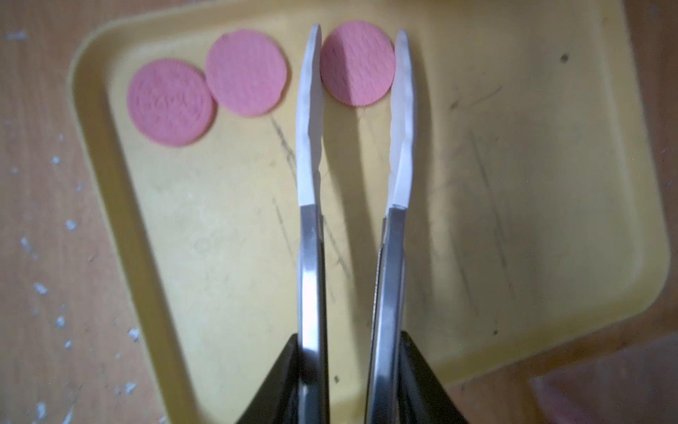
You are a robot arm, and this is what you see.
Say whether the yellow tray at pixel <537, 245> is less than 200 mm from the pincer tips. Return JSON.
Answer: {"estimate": true}
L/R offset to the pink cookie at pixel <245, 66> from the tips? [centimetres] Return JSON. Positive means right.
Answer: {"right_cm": -5.4}
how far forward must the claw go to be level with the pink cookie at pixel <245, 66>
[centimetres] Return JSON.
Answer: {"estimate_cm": 8.4}
